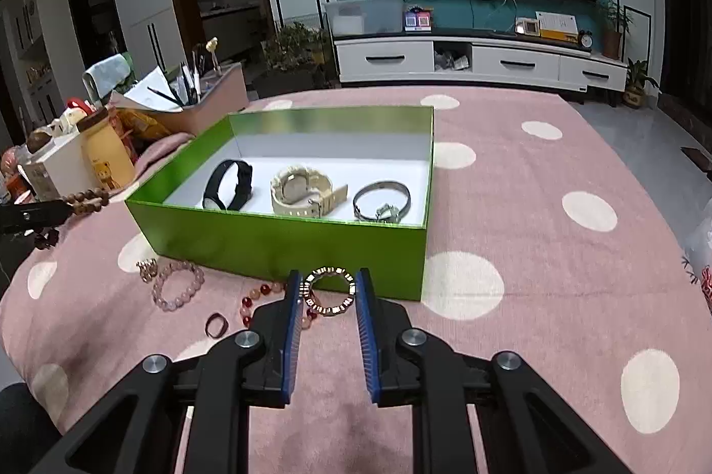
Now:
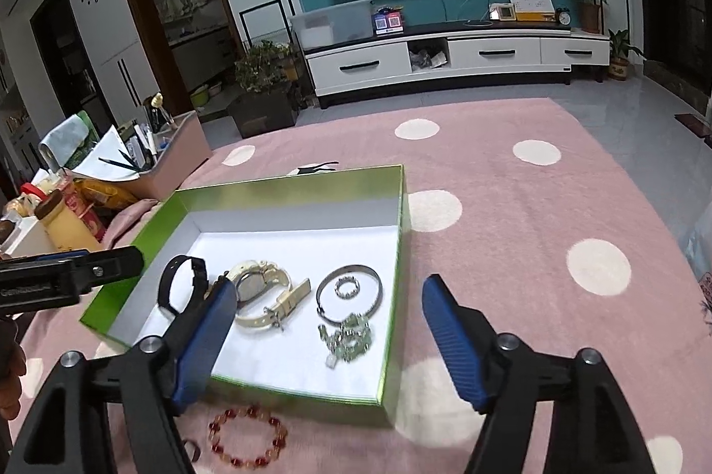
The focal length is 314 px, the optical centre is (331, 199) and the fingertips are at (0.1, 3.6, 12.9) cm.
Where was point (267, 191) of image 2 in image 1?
[311, 121]
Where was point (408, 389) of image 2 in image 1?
[431, 272]
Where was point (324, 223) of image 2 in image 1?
[359, 152]
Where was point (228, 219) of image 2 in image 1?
[271, 143]
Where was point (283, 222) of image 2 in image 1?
[322, 149]
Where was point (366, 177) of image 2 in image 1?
[401, 114]
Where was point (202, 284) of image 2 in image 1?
[245, 189]
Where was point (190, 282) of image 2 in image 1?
[233, 188]
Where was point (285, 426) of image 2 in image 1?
[318, 299]
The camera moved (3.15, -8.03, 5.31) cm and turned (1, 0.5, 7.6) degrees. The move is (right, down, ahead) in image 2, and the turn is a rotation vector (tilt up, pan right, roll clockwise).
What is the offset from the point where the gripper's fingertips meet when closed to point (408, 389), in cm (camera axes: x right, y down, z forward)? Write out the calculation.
Same point in image 1: (431, 272)
Lens distortion: too large to triangulate
Depth ~ 18.3 cm
Right of the camera ~ 5.3 cm
Down from the camera ~ 13.1 cm
Offset = (right, down, depth) - fingertips = (5.3, 13.1, 18.3) - (0.1, 3.6, 12.9) = (5.2, 9.5, 5.4) cm
Between the fingers? no
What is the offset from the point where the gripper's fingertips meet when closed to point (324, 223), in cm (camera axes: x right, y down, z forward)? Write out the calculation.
Same point in image 1: (359, 152)
Lens distortion: small
Without the rotation = (359, 152) rotated by (-1, -0.5, -7.6) degrees = (350, 155)
Shift in y = 155 - 223 = -68 px
Pixels from centre = 155 - 199 = -44 px
Depth = (focal length * move down - pixels from centre * move ahead) / shift = (314 * (-8.03) - (-44) * 5.31) / (-68) = (-2521.42 - (-233.64)) / (-68) = -2287.78 / (-68) = 33.6 cm
Right of the camera = (x - centre x) * depth / focal length = (324 - 331) * 33.6 / 314 = -0.7 cm
Down from the camera = (y - centre y) * depth / focal length = (223 - 199) * 33.6 / 314 = 2.6 cm
Offset = (right, down, depth) - fingertips = (-0.7, 2.6, 33.6) - (0.1, 3.6, 12.9) = (-0.8, -1.0, 20.7) cm
Between the fingers? no
